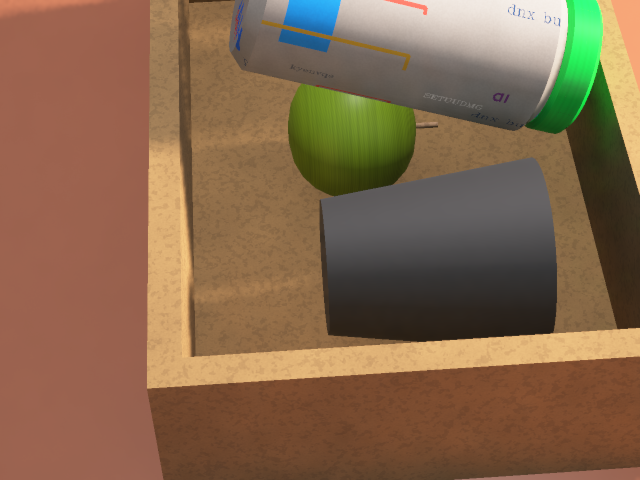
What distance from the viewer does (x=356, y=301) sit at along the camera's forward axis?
0.541 meters

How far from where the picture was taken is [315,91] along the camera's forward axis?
0.606 metres

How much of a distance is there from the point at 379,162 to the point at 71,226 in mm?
143

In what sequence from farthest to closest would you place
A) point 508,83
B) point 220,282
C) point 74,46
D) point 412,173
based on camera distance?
point 74,46, point 412,173, point 220,282, point 508,83

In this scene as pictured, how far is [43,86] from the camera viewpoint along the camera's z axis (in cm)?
69.5

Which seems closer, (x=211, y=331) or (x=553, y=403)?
(x=553, y=403)

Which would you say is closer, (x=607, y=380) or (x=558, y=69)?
(x=607, y=380)

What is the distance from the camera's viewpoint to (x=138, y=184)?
0.652 metres

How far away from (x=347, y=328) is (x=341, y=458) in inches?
2.02

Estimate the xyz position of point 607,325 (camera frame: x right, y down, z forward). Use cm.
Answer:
(12.0, 3.6, 59.4)

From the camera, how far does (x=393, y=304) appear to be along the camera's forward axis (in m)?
0.540

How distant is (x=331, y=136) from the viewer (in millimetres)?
598

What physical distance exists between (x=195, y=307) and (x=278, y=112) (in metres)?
0.122

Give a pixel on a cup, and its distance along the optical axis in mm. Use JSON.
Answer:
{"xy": [442, 257], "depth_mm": 534}

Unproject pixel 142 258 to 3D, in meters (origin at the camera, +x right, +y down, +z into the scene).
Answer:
(-0.078, 0.008, 0.624)

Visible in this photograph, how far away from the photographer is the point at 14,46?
714mm

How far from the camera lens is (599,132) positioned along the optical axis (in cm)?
60.2

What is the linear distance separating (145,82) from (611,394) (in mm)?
296
